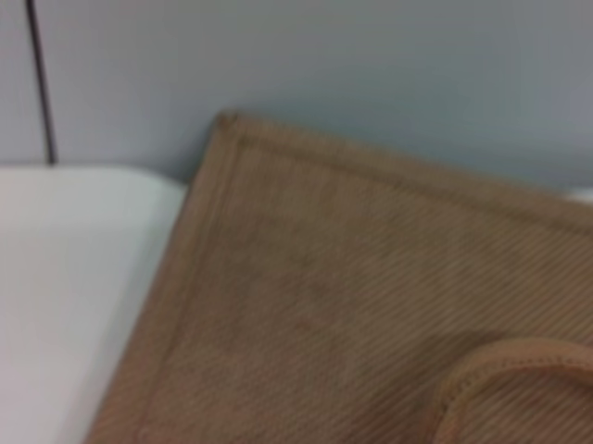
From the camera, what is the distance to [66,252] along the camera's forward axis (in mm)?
298

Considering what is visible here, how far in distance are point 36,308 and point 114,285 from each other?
0.122 ft

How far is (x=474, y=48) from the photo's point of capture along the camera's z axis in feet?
0.927

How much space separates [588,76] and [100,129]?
263 millimetres

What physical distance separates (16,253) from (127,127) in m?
0.089

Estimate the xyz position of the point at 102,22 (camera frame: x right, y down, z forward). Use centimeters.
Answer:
(-8.8, -9.5, 26.6)

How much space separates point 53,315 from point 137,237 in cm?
5.8

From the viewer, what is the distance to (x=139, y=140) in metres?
0.324

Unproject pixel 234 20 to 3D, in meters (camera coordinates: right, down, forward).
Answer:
(-0.026, -0.096, 0.268)

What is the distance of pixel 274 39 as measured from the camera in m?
0.276

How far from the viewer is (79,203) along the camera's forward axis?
0.317 meters

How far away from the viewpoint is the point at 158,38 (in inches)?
10.78

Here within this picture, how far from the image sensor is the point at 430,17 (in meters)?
0.268

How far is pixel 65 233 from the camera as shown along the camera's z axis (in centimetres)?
30.4

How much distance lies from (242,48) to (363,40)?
0.196ft

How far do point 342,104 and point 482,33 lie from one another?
0.253ft

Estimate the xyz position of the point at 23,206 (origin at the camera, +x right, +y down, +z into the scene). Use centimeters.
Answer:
(-14.5, -1.0, 31.0)

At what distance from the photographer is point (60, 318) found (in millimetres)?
276
